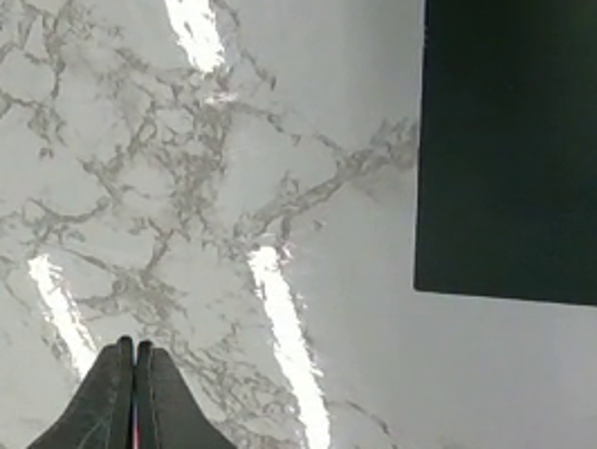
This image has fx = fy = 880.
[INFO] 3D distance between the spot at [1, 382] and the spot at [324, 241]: 14.1 centimetres
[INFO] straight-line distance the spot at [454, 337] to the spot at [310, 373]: 4.5 centimetres
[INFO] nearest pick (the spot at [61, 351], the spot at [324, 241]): The spot at [324, 241]
